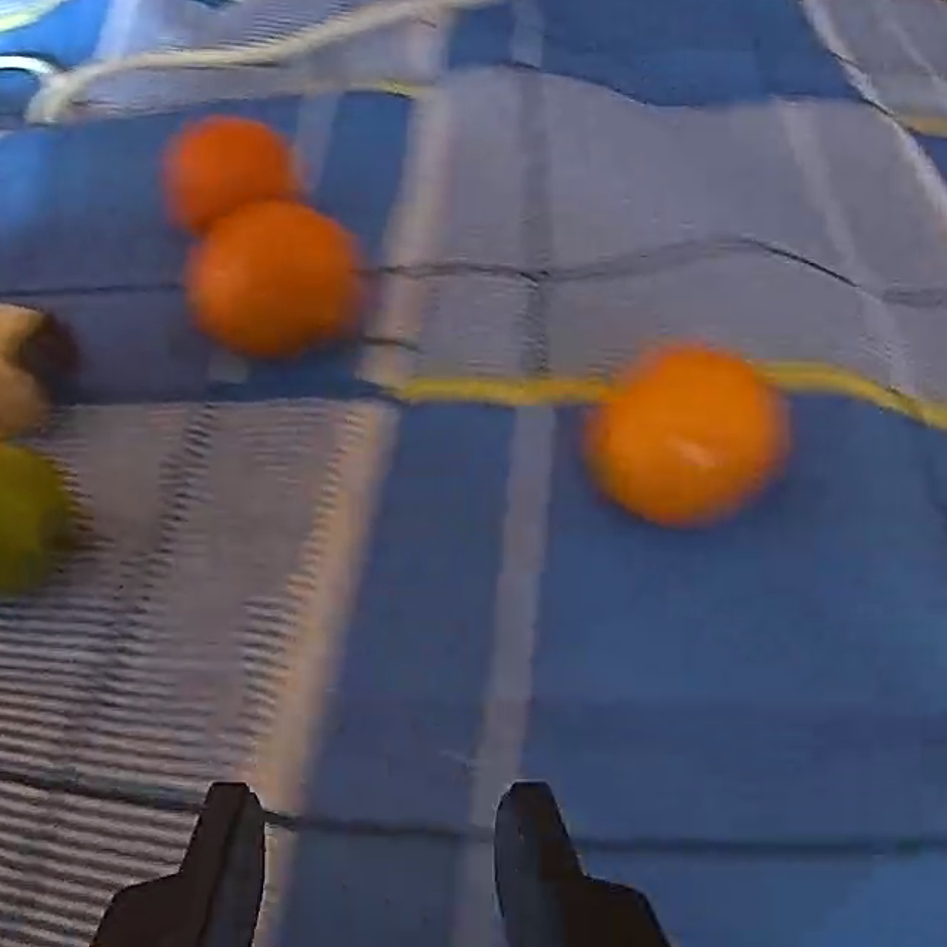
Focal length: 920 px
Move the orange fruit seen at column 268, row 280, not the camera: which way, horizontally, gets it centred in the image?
right
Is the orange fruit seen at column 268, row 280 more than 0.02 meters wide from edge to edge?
yes
